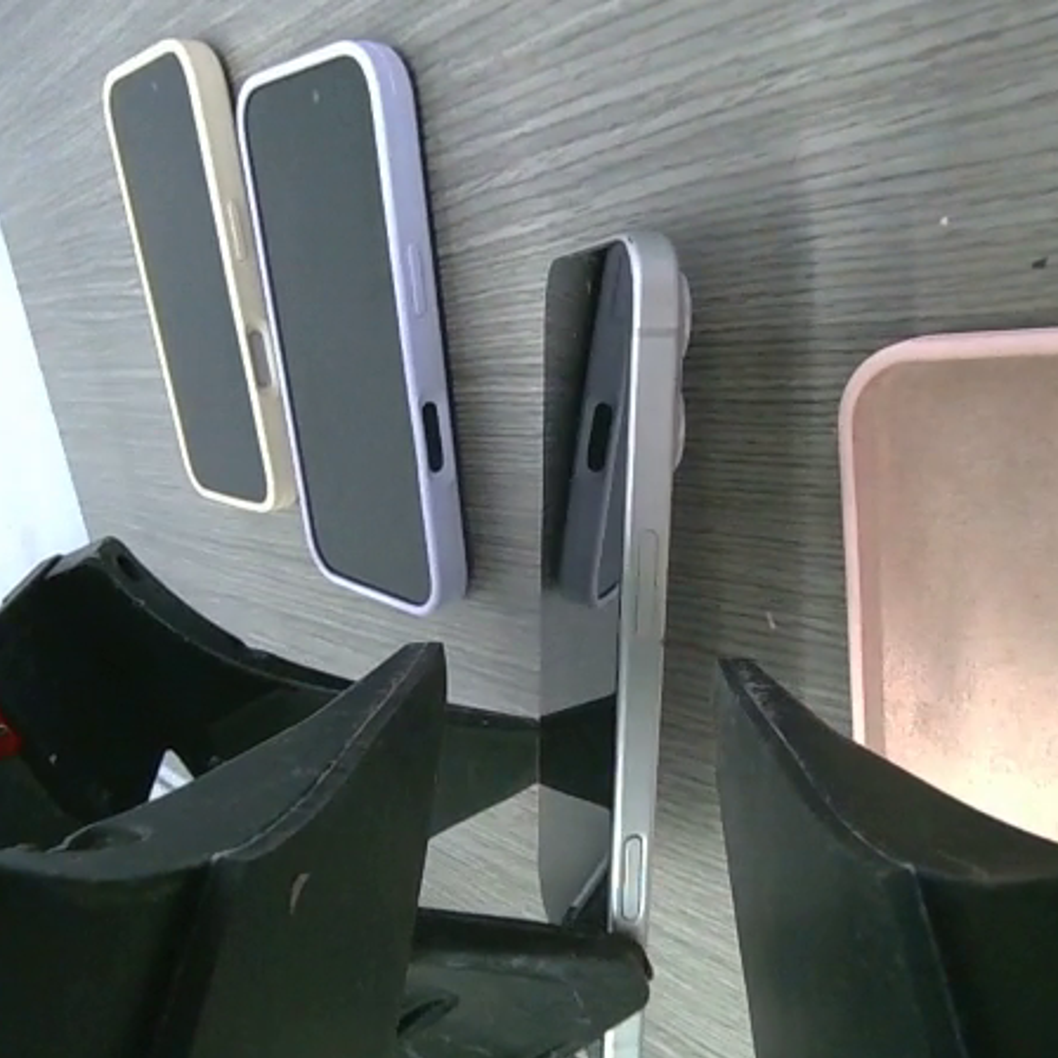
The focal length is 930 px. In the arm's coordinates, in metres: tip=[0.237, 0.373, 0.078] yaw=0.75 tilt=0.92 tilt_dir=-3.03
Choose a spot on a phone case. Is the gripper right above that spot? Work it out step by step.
Phone case: pixel (201, 69)
Spot straight below the gripper: (616, 658)
Error right in the picture ≈ -0.210 m
Error up in the picture ≈ 0.107 m
Picture right, in the arm's axes = (cos(yaw), sin(yaw)) = (cos(0.75), sin(0.75)) = (0.732, 0.682)
Picture up, in the arm's axes = (-sin(yaw), cos(yaw)) = (-0.682, 0.732)
Move = error right · picture right + error up · picture up = -0.210 · (0.732, 0.682) + 0.107 · (-0.682, 0.732) = (-0.227, -0.065) m
New position = tip + move = (0.237, 0.373) + (-0.227, -0.065) = (0.010, 0.308) m
Length of the move = √((-0.227)² + (-0.065)²) = 0.236 m
Lined up (within 0.02 m)? 0.236 ≥ 0.02, so no
